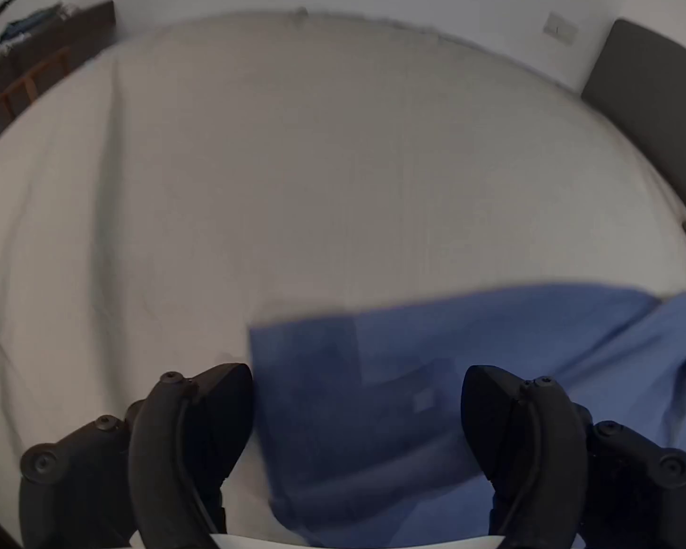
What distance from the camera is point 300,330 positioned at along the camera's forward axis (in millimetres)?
127

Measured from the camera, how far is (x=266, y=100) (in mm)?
234

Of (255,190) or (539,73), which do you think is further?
(539,73)

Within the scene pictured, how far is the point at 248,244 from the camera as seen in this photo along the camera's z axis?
0.481 ft

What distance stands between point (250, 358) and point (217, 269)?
0.170 feet

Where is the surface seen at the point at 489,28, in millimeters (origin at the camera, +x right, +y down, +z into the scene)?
(555, -934, 623)

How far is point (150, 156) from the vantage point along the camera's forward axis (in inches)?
7.02

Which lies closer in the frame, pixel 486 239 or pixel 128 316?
pixel 128 316

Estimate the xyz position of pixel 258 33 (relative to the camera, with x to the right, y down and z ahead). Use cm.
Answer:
(-19.7, -51.2, 40.5)

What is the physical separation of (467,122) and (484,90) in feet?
0.612

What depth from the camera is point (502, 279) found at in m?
0.152

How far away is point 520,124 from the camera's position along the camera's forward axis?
0.945 feet

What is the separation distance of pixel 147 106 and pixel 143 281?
0.842 feet

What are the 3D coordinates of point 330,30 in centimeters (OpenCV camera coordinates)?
(-3.9, -56.9, 45.3)

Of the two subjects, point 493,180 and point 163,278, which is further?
point 493,180

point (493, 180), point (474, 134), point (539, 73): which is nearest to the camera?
point (493, 180)

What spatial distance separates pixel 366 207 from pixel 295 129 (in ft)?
0.352

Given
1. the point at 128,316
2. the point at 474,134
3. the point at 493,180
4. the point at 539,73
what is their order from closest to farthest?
1. the point at 128,316
2. the point at 493,180
3. the point at 474,134
4. the point at 539,73

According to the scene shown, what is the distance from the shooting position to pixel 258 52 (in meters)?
0.328

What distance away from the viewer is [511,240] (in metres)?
0.170

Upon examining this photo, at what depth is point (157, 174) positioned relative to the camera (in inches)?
6.62

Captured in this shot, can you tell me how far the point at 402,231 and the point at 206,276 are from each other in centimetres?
11.7

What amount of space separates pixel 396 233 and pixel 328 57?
1.168 ft
